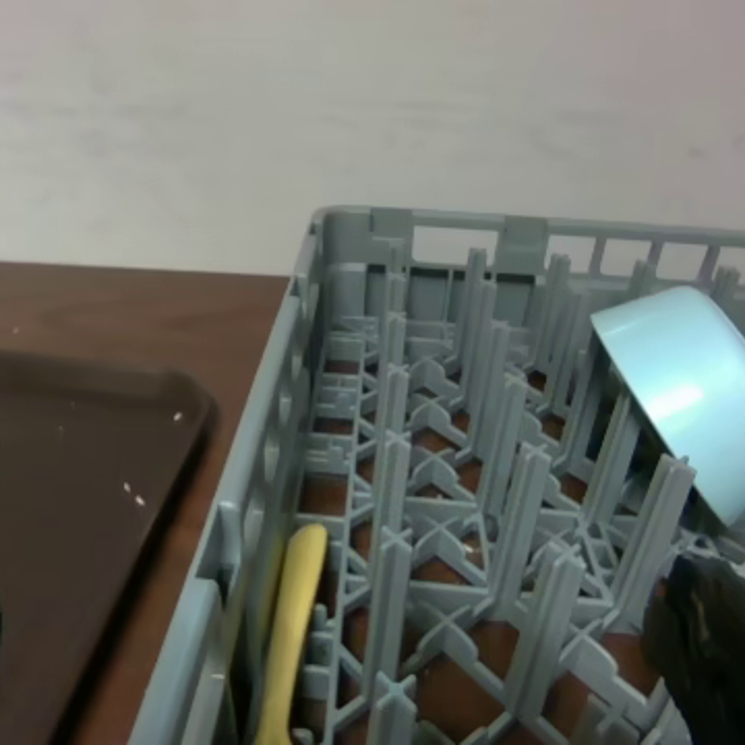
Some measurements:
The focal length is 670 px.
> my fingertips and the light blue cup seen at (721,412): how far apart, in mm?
248 millimeters
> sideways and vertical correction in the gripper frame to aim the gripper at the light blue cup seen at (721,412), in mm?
right by 167 millimeters / down by 60 millimeters
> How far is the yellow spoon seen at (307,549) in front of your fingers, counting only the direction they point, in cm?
16 centimeters
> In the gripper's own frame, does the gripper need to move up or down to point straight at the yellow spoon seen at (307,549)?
down
